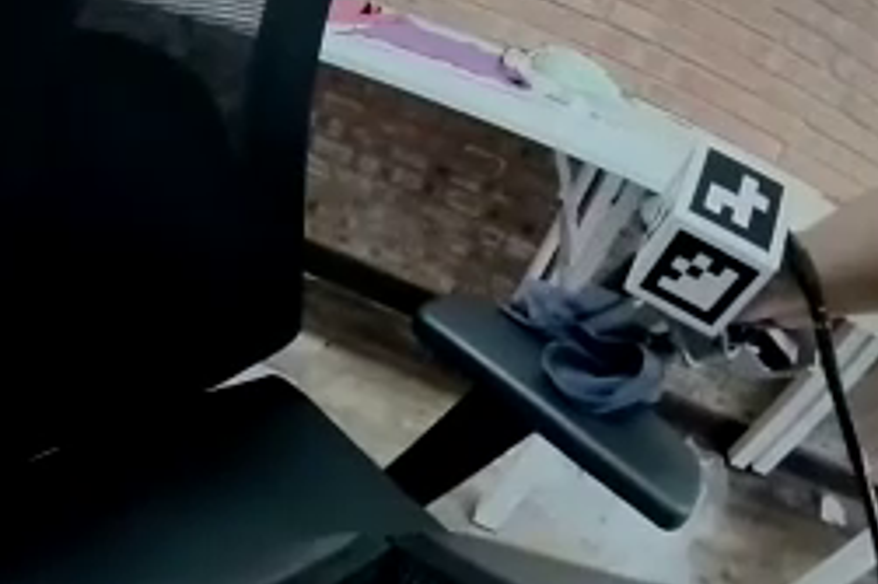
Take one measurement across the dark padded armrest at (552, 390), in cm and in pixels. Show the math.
Actual size ≈ 23.4 cm
Endpoints: (436, 301), (694, 498)
Size in the image = √((694 - 436)² + (498 - 301)²) = 325 px
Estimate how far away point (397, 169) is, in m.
1.282
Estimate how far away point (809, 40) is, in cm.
86.3
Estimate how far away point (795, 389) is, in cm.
115.5
